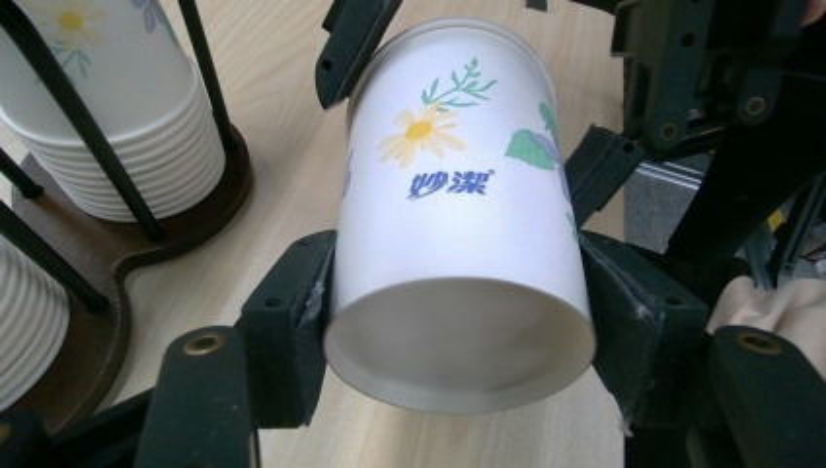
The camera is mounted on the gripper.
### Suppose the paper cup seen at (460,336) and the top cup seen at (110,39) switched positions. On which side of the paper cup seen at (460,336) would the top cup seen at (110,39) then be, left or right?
right

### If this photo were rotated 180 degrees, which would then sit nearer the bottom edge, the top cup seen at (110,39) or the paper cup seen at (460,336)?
the top cup

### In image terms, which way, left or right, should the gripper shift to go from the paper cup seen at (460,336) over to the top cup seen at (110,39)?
left

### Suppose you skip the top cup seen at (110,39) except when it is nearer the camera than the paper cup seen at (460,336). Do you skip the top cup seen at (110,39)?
yes

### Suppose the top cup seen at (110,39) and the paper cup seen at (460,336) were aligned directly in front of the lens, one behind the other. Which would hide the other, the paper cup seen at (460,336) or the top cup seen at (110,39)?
the paper cup

